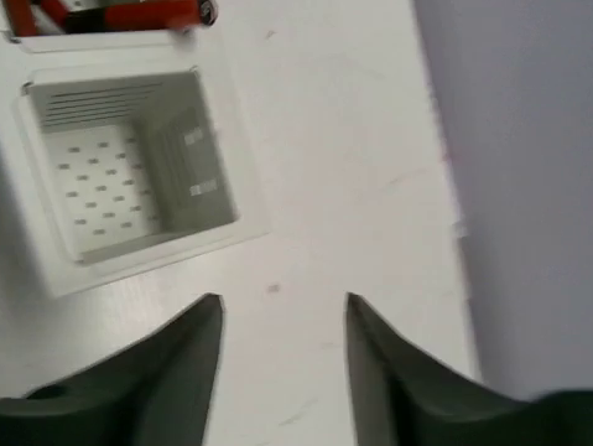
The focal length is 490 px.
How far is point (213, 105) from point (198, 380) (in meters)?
0.154

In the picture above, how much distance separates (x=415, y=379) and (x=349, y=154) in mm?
369

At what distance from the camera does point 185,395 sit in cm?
10.1

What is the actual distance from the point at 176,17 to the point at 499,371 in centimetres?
49.1

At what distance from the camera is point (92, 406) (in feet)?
0.212

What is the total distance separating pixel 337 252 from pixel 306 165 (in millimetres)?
80

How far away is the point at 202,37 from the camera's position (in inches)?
9.23

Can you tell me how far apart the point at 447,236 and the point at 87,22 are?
0.380 m

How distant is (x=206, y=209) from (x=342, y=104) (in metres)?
0.216

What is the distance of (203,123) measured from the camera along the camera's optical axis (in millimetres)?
241

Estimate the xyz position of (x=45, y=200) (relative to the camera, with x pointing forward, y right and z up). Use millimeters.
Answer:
(196, -101, 9)

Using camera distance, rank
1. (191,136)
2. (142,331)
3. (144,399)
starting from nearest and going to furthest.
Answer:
(144,399) < (191,136) < (142,331)

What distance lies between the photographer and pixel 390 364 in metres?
0.090

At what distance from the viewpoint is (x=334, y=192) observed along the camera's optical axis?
429 millimetres

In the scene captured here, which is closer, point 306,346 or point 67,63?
point 67,63

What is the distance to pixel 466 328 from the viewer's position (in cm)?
51.1

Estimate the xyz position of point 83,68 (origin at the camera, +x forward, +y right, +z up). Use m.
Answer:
(0.206, -0.089, 0.064)

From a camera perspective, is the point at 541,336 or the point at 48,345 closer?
the point at 48,345

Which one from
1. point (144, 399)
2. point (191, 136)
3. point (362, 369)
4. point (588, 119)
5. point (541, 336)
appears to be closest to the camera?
point (144, 399)

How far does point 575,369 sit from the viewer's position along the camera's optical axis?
45.2cm

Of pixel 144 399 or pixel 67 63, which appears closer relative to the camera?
pixel 144 399

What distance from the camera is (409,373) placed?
0.085 m

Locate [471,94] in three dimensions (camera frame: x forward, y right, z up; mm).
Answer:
(481, 172, 126)
